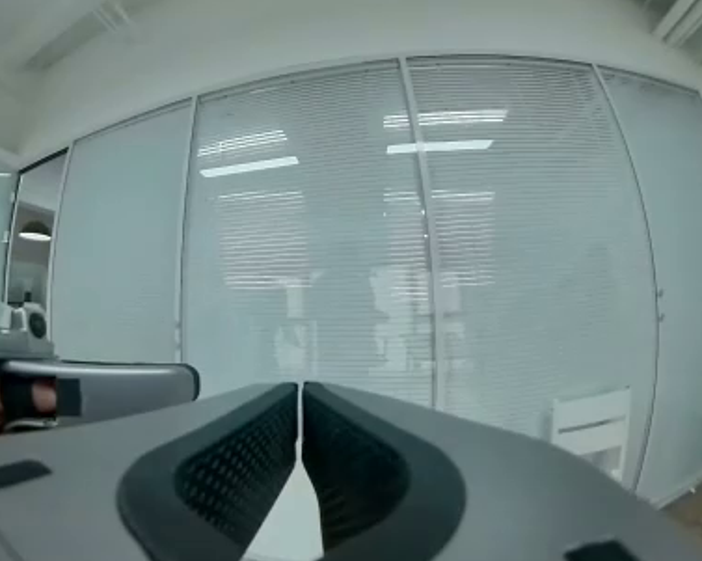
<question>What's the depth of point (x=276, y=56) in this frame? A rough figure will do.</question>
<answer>Approximately 115 centimeters.</answer>
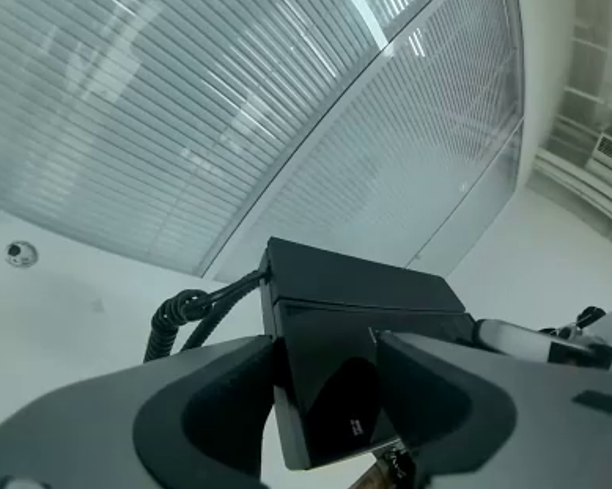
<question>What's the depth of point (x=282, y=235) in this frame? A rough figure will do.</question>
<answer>Approximately 74 centimeters.</answer>
